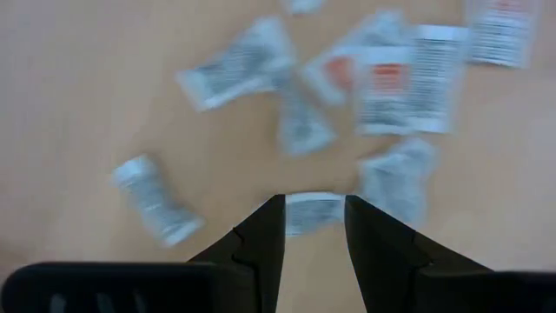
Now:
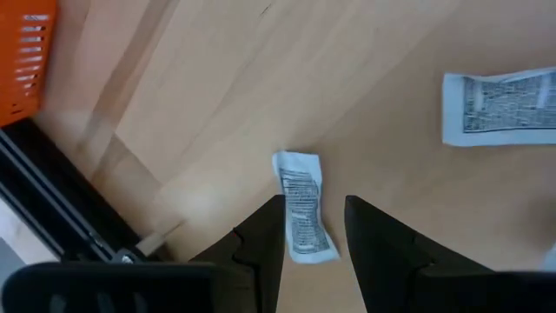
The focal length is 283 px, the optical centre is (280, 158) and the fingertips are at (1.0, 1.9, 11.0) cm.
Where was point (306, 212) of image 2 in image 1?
[156, 199]
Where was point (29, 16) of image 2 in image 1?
out of view
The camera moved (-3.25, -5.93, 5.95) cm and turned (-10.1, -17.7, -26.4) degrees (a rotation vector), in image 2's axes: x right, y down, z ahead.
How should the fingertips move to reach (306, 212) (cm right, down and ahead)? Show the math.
In image 1: (156, 199)
Lens distortion: small
Corrected for the turn = (156, 199) rotated by (10.1, 17.7, 26.4) degrees = (254, 113)
Parallax in y = 113 - 212 = -99 px
Pixels from centre = 113 - 158 = -45 px
Depth = (focal length · move down - pixels from centre · move ahead) / parallax = (283 · (-5.93) - (-45) · 5.95) / (-99) = (-1678.19 - (-267.75)) / (-99) = -1410.44 / (-99) = 14.2 cm
Right of the camera = (x - centre x) · depth / focal length = (306 - 280) · 14.2 / 283 = 1.3 cm
Down from the camera = (y - centre y) · depth / focal length = (212 - 158) · 14.2 / 283 = 2.7 cm
From the fingertips = (right, down, depth) - fingertips = (1.3, 2.7, 14.2) - (1.0, 1.9, 11.0) = (0.3, 0.8, 3.2) cm
If I closed now, would that point be between the fingertips? no
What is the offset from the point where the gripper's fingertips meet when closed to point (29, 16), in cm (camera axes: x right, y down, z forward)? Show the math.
In image 1: out of view, so can't triangulate
Depth by eye ≈ 16.6 cm
Right of the camera ≈ -14.9 cm
Down from the camera ≈ -8.4 cm
From the fingertips = (right, down, depth) - fingertips = (-14.9, -8.4, 16.6) - (1.0, 1.9, 11.0) = (-15.9, -10.3, 5.6) cm
If I closed now, would that point be between the fingertips? no
